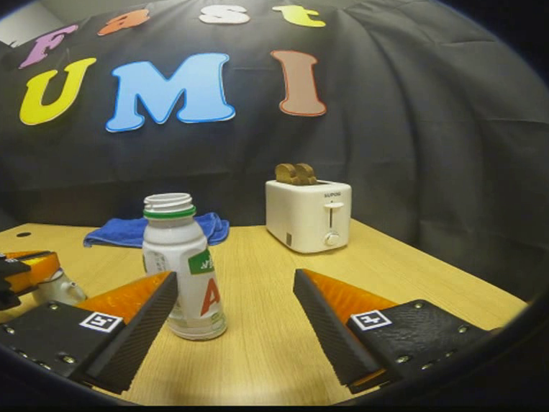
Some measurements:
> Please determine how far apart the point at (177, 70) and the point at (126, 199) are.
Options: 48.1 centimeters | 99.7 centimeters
48.1 centimeters
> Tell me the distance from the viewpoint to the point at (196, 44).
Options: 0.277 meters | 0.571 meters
0.571 meters
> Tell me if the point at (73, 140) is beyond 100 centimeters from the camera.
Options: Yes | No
No
